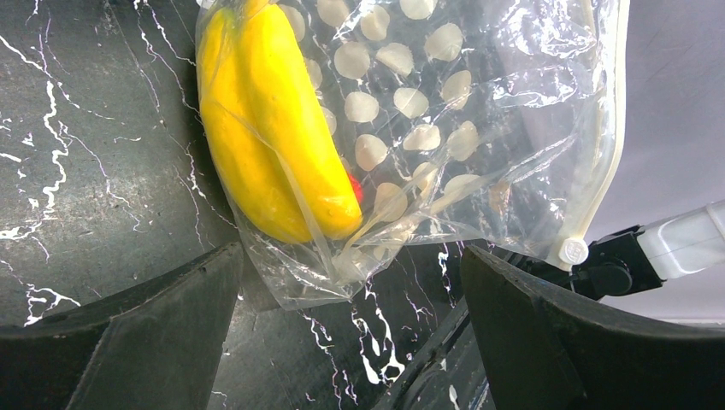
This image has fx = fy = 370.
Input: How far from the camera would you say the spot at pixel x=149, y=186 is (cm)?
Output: 20.0 cm
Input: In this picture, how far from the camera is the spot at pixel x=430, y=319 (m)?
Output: 0.346 m
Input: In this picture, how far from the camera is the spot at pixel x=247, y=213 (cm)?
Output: 21.4 cm
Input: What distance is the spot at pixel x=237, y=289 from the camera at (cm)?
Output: 14.2 cm
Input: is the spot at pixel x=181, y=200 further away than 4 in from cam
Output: Yes
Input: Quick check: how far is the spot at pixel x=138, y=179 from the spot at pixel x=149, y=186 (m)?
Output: 0.006 m
